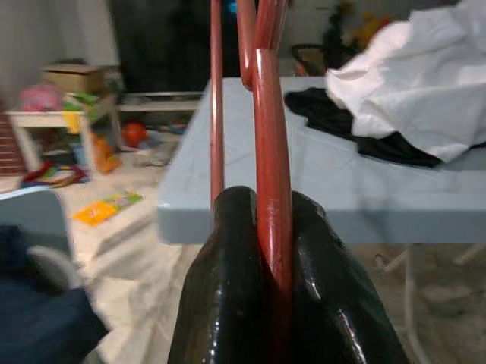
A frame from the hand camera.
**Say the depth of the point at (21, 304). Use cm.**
approx. 36.3 cm

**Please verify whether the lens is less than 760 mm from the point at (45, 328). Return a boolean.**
true

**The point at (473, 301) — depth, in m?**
approx. 1.084 m

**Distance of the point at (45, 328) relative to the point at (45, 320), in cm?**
approx. 1.3 cm

